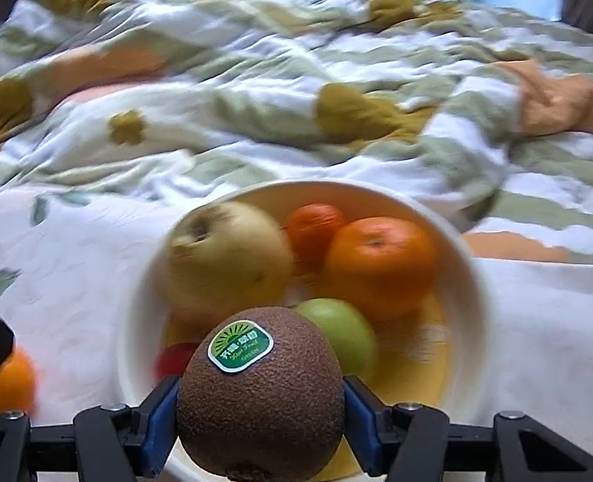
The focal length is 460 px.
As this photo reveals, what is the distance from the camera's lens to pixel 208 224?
0.233 metres

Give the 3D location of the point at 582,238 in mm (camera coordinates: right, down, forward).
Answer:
(338, -9, 478)

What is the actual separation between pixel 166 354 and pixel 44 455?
159mm

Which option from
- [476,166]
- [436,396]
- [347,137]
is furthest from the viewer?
[347,137]

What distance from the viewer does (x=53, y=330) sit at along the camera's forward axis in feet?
0.895

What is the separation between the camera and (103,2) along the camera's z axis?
0.852 m

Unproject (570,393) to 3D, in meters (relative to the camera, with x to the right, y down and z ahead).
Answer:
(0.155, 0.081, 0.219)

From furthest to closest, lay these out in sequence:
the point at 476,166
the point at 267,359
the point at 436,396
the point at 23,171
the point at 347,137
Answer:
the point at 23,171, the point at 347,137, the point at 476,166, the point at 436,396, the point at 267,359

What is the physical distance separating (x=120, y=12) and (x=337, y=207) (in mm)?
787

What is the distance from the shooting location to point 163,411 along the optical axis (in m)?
0.108

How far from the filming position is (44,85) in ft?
2.631

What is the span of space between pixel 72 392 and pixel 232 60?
2.290ft

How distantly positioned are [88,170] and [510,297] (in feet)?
2.037

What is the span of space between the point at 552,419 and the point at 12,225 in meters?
0.417

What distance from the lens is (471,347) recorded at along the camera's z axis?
222 millimetres

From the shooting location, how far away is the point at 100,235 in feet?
1.073

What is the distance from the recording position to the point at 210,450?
11.0cm

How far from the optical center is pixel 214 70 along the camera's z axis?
0.798m

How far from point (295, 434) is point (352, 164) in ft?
1.570

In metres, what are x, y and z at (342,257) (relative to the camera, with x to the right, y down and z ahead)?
(0.023, 0.008, 0.241)

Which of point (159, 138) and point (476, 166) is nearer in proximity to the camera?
point (476, 166)

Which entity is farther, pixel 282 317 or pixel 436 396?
pixel 436 396

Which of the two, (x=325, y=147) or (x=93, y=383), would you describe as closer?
(x=93, y=383)
